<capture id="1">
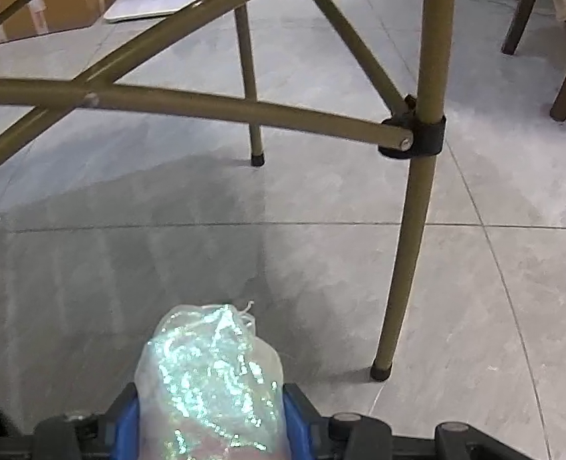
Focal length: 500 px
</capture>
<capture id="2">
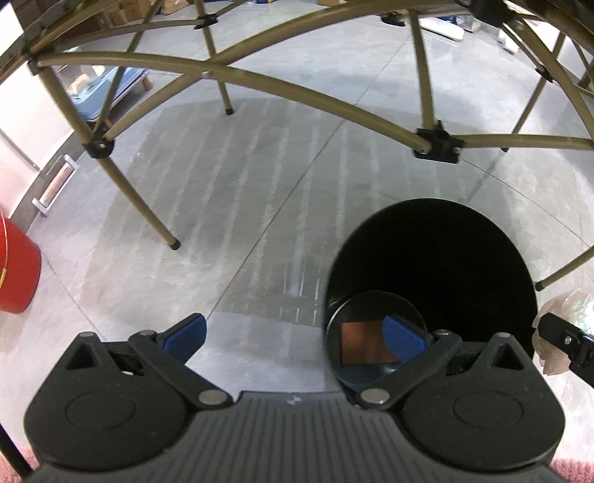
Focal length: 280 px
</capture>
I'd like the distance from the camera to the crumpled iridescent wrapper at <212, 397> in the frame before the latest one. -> The depth of the crumpled iridescent wrapper at <212, 397> in the frame before the latest one is 0.117 meters.
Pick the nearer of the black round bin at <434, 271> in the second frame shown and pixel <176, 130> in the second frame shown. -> Between the black round bin at <434, 271> in the second frame shown and pixel <176, 130> in the second frame shown, the lens is nearest to the black round bin at <434, 271> in the second frame shown.
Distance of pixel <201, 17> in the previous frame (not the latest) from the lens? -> From where the picture was taken, pixel <201, 17> in the previous frame (not the latest) is about 0.232 meters away.
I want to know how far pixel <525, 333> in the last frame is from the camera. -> Relative to the camera, pixel <525, 333> in the last frame sits at a depth of 0.194 meters.
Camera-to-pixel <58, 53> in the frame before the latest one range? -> From the lens, pixel <58, 53> in the frame before the latest one is about 1.292 meters away.
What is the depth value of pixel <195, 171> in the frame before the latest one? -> The range from the camera to pixel <195, 171> in the frame before the latest one is 0.820 meters.
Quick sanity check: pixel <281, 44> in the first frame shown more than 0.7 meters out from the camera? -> yes
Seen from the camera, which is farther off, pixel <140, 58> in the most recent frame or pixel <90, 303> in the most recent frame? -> Of pixel <140, 58> in the most recent frame and pixel <90, 303> in the most recent frame, the more distant from the viewpoint is pixel <90, 303> in the most recent frame.
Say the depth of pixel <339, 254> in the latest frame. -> The picture puts pixel <339, 254> in the latest frame at a depth of 0.226 meters.
